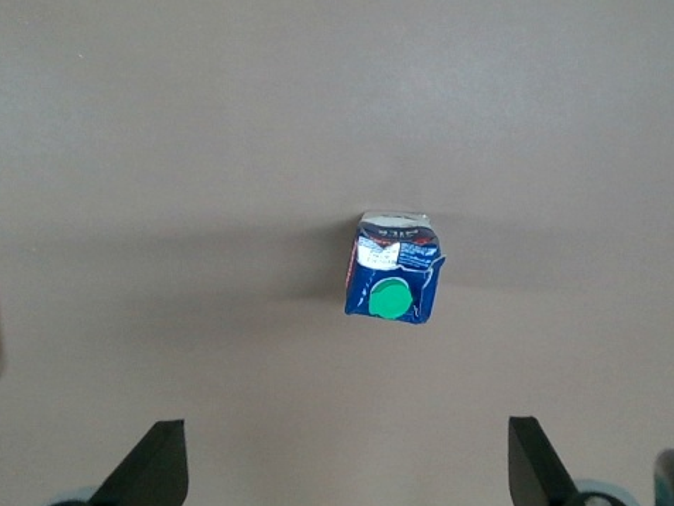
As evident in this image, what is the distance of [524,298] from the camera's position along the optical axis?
62.5 centimetres

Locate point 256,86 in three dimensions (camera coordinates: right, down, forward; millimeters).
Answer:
(-87, -182, 598)

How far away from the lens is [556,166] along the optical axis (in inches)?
23.29

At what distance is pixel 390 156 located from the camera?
1.979 ft

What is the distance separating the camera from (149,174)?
626mm

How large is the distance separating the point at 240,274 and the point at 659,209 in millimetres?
486

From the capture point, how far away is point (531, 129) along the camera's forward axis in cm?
58.6

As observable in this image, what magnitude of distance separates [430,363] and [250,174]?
30.3cm

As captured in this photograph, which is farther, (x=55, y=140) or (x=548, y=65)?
(x=55, y=140)

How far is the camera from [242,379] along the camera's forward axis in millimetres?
668

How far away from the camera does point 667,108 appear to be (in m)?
0.570

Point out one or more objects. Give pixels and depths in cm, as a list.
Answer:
- milk (393, 273): 42.3 cm

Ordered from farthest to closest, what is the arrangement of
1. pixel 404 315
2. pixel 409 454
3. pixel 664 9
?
1. pixel 409 454
2. pixel 664 9
3. pixel 404 315

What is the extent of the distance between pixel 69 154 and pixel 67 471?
1.266ft

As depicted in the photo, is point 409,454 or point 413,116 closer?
point 413,116

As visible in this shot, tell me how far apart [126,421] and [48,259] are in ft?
0.700

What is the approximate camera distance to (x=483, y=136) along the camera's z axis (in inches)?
23.27

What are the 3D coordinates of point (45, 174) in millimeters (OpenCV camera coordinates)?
(-324, -88, 633)
